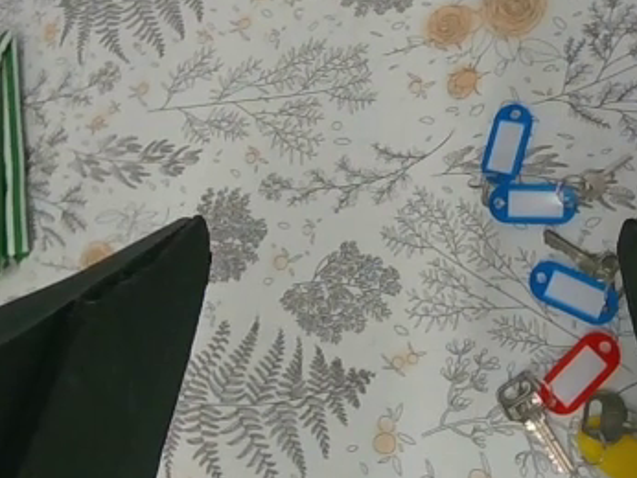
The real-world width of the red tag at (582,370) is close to twenty-two millimetres.
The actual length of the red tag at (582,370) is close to forty-nine millimetres.
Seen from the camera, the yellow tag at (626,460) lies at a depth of three hundred fifty-four millimetres.
